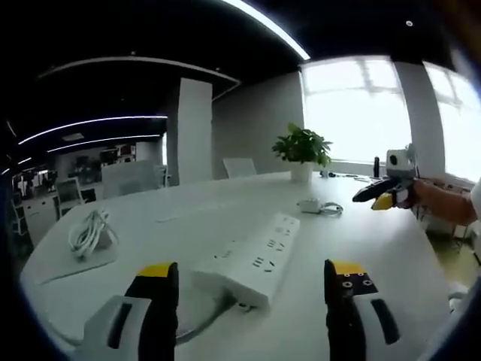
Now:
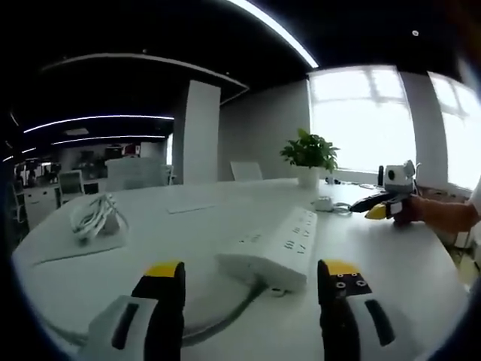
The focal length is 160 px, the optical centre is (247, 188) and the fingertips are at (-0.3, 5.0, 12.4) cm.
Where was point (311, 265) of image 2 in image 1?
[283, 279]
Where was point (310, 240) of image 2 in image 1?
[285, 253]
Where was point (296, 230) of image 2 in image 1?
[271, 243]
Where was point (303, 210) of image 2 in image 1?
[284, 217]
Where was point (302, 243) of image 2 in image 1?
[273, 259]
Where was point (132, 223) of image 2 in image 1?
[124, 236]
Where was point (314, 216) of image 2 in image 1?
[296, 223]
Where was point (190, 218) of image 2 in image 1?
[176, 227]
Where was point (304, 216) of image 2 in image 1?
[283, 225]
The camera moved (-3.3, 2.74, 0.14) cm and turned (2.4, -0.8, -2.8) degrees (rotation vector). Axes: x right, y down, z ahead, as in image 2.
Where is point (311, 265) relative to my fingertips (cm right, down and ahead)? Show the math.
In image 1: (283, 279)
Lens distortion: too large to triangulate
Depth by eye ≈ 15.6 cm
Right of the camera ≈ 7.3 cm
Down from the camera ≈ 8.8 cm
Offset = (right, down, depth) − fingertips = (7.3, 8.8, 15.6) − (-0.3, 5.0, 12.4) = (7.6, 3.8, 3.2) cm
Between the fingers? no
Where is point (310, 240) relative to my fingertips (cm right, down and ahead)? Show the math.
In image 1: (285, 253)
Lens distortion: too large to triangulate
Depth by eye ≈ 17.9 cm
Right of the camera ≈ 7.9 cm
Down from the camera ≈ 6.3 cm
Offset = (right, down, depth) − fingertips = (7.9, 6.3, 17.9) − (-0.3, 5.0, 12.4) = (8.2, 1.3, 5.5) cm
Between the fingers? no
